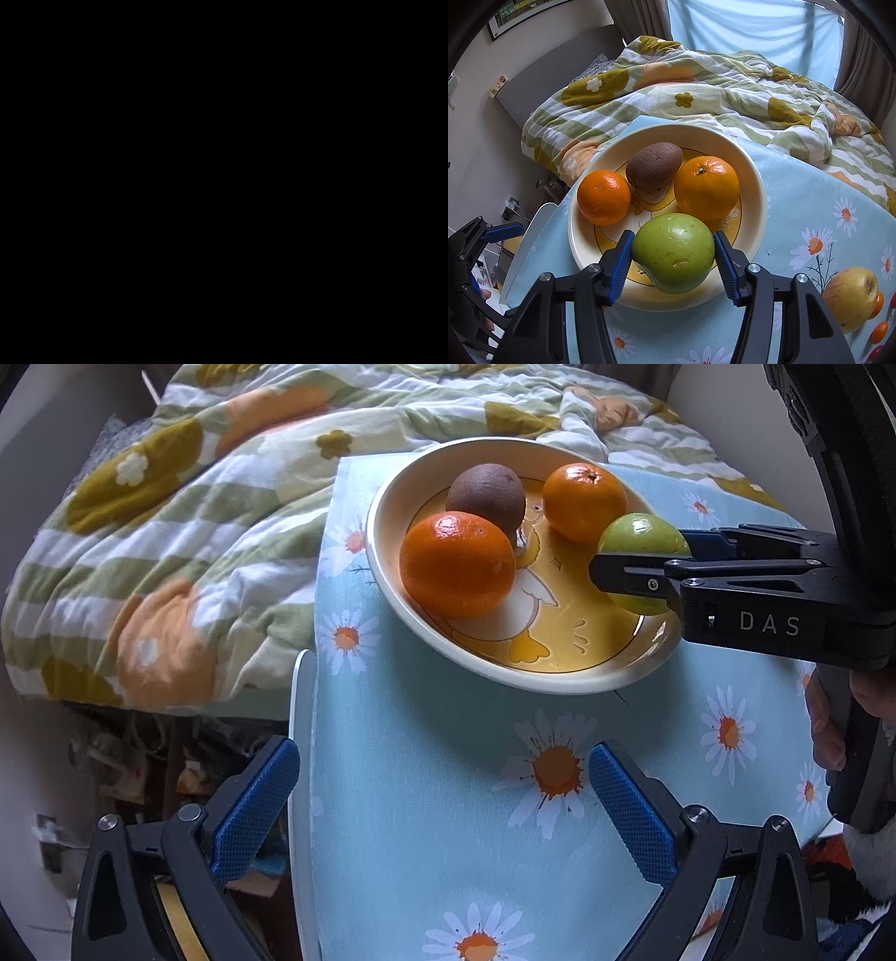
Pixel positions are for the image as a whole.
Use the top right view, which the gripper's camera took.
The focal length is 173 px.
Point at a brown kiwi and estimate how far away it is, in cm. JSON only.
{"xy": [654, 166], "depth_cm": 16.6}
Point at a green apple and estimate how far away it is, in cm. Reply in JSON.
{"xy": [673, 252], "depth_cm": 8.9}
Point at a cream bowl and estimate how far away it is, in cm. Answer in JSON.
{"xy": [752, 179], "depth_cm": 14.9}
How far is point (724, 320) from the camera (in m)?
0.118
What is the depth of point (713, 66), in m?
0.597
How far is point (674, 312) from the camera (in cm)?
13.1
